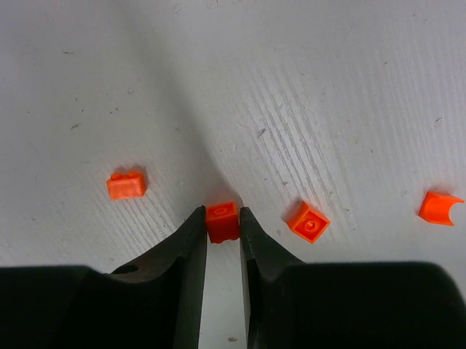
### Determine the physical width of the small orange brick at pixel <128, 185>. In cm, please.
1.1 cm

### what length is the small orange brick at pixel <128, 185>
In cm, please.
1.7 cm

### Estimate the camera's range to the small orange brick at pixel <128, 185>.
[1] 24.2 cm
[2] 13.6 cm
[2] 13.6 cm

